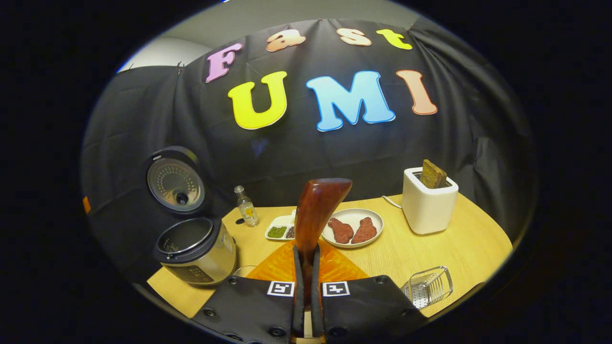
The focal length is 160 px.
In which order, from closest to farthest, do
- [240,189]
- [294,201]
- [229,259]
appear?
1. [229,259]
2. [240,189]
3. [294,201]

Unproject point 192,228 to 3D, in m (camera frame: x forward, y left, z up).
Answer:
(0.307, 0.317, -0.164)

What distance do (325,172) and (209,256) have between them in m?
0.591

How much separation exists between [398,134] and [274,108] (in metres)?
0.592

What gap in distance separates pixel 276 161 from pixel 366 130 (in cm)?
45.3

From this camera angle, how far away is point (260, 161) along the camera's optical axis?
72.7 cm

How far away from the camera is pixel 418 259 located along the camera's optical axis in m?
0.254

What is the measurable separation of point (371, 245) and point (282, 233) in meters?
0.311

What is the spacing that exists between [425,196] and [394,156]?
14.33 inches

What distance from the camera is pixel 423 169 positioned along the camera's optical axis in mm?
385

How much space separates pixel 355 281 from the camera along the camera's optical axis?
6.3cm

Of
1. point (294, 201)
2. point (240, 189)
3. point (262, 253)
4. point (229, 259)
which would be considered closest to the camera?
point (229, 259)

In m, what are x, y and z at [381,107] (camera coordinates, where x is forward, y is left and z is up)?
(0.564, -0.335, 0.350)

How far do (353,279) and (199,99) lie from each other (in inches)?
40.77

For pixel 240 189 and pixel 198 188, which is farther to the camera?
pixel 240 189

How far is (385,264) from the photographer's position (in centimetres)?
28.5

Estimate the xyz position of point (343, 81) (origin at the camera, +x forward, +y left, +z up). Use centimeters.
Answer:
(56.2, -16.6, 49.3)

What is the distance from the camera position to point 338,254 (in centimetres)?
10.4

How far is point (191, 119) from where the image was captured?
650mm

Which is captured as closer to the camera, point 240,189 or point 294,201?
point 240,189

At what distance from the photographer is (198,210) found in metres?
0.357

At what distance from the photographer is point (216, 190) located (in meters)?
0.812
